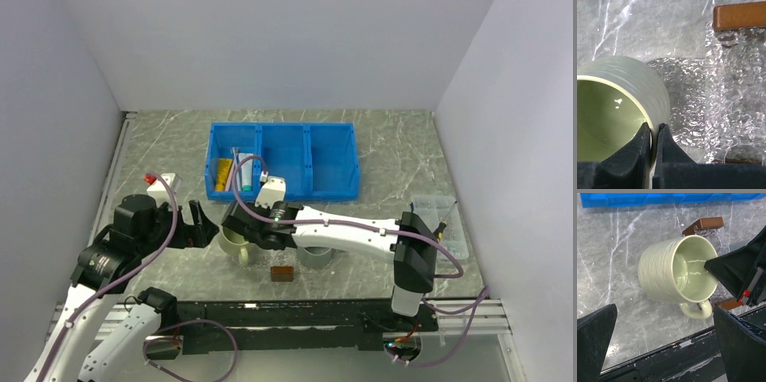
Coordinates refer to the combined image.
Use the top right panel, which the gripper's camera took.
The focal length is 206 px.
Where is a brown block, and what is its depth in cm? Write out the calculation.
Position in the image: (751, 14)
Edge pixels: (750, 2), (752, 27)
Size in the image = √((752 - 750)² + (27 - 2)²) = 25 px
Physical size ≈ 2.0 cm
Depth = focal length × physical size / size in the image = 206 × 2.0 / 25 = 16.5 cm
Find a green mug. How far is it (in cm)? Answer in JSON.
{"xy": [597, 108], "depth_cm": 19.2}
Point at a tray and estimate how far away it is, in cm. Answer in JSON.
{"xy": [743, 74], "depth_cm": 18.6}
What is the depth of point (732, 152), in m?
0.201
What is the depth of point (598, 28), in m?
0.283
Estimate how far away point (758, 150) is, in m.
0.194
